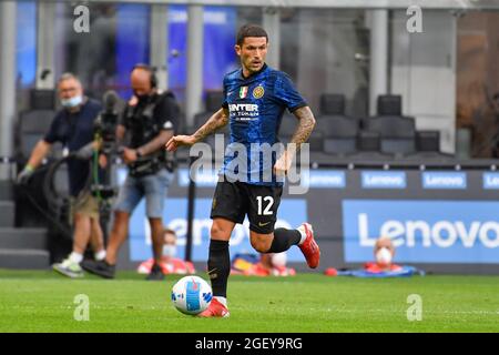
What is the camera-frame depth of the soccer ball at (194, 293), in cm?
1168.8
